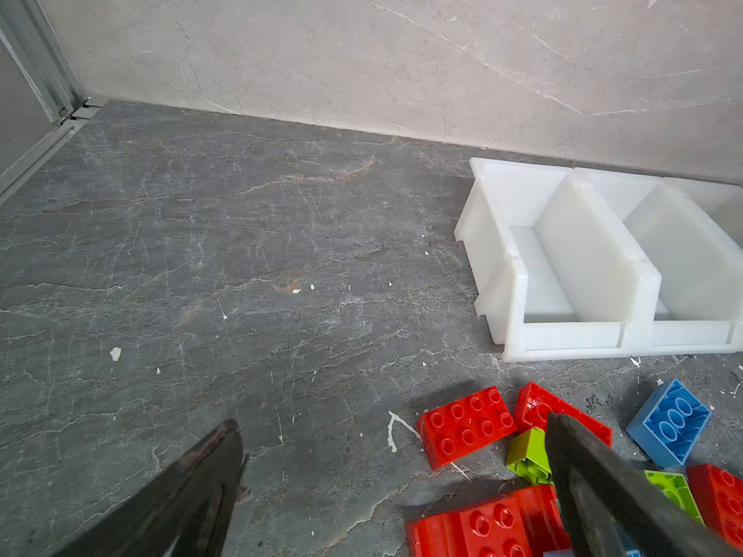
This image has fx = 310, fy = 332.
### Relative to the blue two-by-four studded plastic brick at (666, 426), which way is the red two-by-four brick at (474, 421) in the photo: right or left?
Left

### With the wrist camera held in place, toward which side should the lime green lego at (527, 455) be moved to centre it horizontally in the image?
Left

